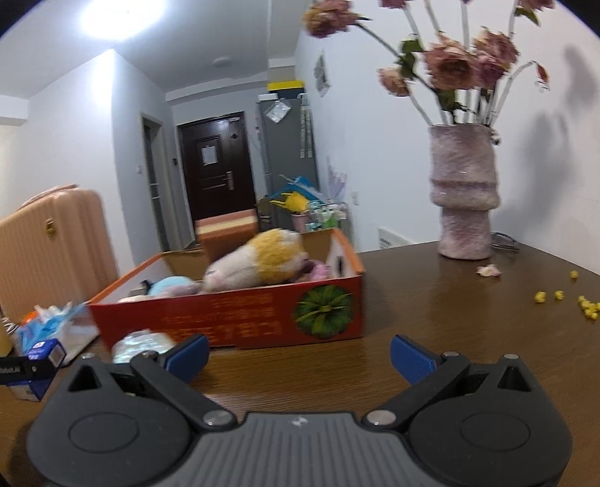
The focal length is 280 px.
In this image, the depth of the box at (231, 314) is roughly 0.265 m.
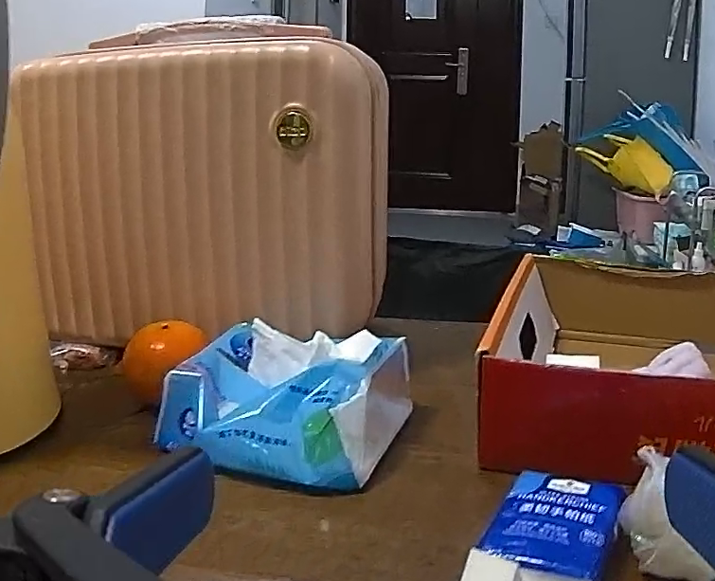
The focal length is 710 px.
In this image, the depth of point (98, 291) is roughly 0.519 m.
